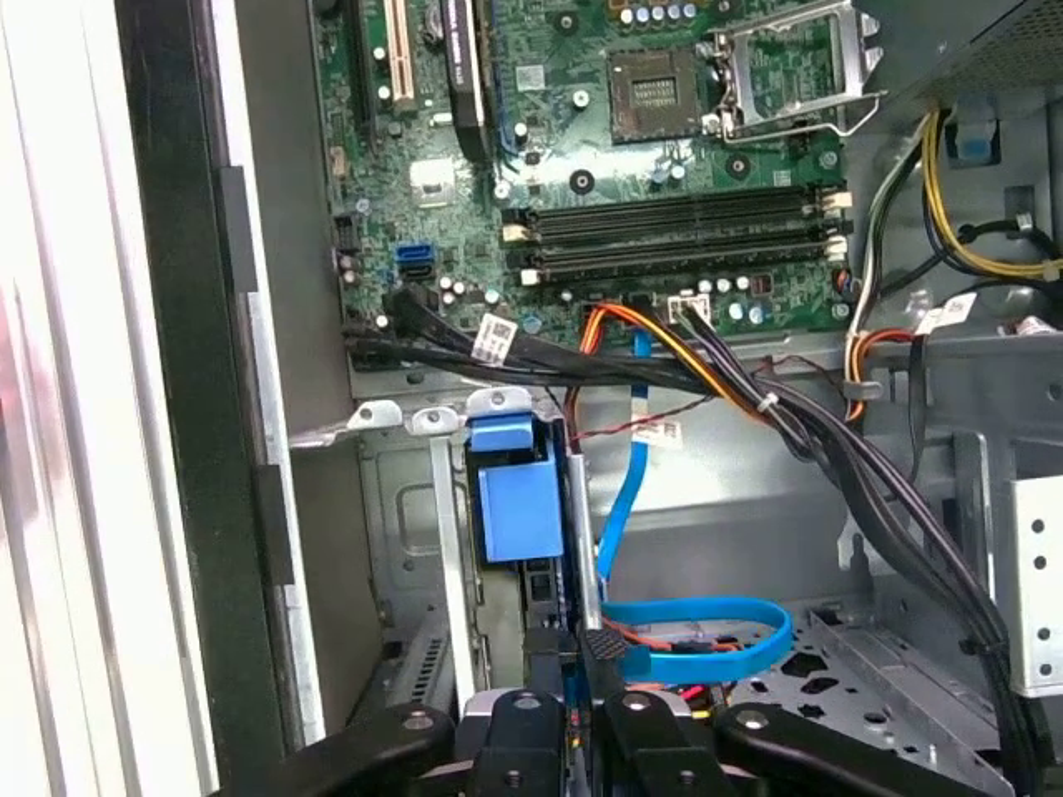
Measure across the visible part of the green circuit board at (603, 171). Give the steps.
Real size ≈ 24.7 cm
Opposite edges: (328, 171), (842, 171)
Apparent size = 842 − 328 = 514 px
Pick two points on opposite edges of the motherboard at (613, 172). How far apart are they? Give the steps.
Real size ≈ 24.8 cm
Opposite edges: (328, 172), (844, 172)
Apparent size = 844 − 328 = 516 px
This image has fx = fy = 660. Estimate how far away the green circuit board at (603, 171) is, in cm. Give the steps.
Distance = focal length × real size / apparent size = 660 × 24.7 / 514 = 31.7 cm
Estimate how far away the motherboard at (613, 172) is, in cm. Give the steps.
Distance = focal length × real size / apparent size = 660 × 24.8 / 516 = 31.7 cm
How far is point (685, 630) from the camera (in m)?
0.335
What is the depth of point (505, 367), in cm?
25.8
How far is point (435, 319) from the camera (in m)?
0.258
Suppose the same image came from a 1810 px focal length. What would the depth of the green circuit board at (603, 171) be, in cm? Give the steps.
Distance = focal length × real size / apparent size = 1810 × 24.7 / 514 = 87.0 cm
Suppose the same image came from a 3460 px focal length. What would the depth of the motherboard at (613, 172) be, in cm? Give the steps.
Distance = focal length × real size / apparent size = 3460 × 24.8 / 516 = 166.3 cm
